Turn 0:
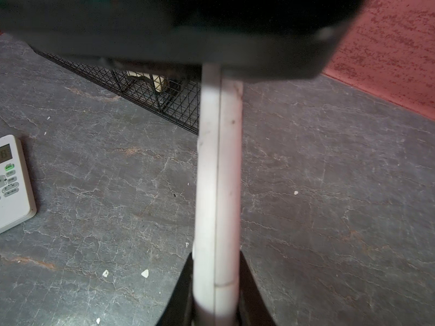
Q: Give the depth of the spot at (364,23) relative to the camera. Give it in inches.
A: Estimated at 13.5 in.
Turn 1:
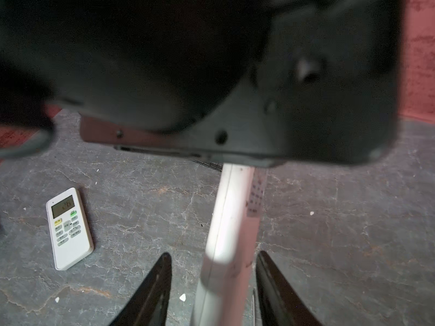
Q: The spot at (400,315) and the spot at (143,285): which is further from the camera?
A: It would be the spot at (400,315).
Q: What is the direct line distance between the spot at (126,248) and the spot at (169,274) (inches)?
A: It's about 9.9 in.
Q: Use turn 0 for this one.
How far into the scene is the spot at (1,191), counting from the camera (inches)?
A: I'd estimate 9.2 in.
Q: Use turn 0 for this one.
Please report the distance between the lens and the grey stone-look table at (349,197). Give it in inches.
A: Roughly 12.0 in.
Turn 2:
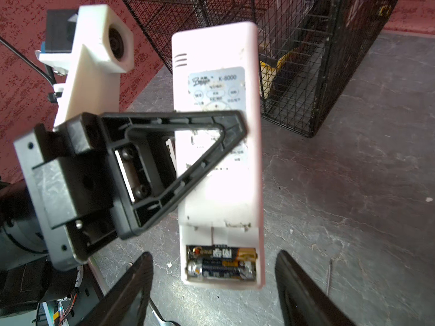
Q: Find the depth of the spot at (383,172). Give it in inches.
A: I'd say 11.3 in.
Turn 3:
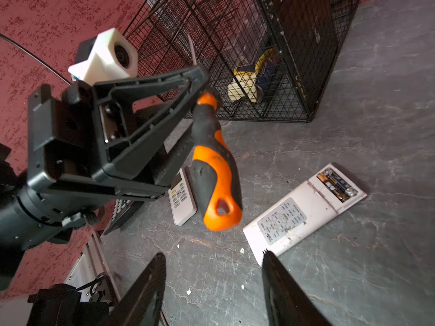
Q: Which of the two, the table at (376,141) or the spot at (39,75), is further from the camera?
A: I think the spot at (39,75).
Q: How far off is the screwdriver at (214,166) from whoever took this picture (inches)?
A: Approximately 3.6 in.
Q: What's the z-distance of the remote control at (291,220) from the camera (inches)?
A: Around 9.7 in.
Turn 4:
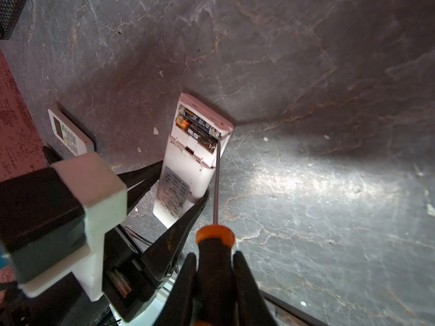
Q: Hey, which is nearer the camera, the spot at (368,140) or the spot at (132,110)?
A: It looks like the spot at (368,140) is nearer.
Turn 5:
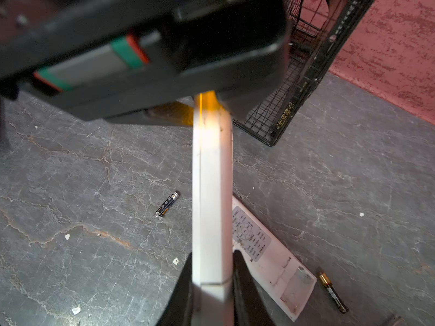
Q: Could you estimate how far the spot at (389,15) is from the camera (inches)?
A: 13.7 in, roughly.
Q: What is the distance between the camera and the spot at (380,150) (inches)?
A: I'd say 14.0 in.
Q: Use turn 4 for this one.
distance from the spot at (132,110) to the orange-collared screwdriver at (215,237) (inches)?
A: Straight line: 7.3 in.
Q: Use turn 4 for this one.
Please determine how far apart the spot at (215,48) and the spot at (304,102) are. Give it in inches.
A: About 2.8 in.
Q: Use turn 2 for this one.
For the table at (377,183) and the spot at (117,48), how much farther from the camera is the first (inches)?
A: Close to 6.2 in.
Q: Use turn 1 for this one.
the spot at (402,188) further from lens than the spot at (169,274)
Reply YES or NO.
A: YES.
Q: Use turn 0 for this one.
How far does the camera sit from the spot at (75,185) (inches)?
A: 10.4 in, roughly.
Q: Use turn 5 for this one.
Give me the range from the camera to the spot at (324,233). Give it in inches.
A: 10.8 in, roughly.
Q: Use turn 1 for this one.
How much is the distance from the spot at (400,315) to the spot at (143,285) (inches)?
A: Approximately 13.9 in.
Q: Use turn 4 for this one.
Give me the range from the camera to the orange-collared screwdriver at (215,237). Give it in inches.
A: I'd say 3.4 in.
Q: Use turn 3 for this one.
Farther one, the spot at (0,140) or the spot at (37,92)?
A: The spot at (0,140) is the farther one.
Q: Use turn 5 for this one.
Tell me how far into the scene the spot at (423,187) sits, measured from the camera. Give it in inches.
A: About 12.9 in from the camera.
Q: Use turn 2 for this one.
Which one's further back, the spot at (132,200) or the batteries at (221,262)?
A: I think the batteries at (221,262).
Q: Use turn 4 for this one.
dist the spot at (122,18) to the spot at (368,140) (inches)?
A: approx 8.8 in
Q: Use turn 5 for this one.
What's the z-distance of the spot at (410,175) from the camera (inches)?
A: About 13.3 in from the camera.
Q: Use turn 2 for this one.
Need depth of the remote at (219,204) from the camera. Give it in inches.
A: Approximately 4.4 in.
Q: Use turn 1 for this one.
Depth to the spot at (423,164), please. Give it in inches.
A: I'd estimate 14.2 in.
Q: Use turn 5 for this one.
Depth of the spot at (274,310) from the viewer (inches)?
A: 8.9 in, roughly.
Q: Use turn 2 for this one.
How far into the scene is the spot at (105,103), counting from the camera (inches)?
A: 5.1 in.
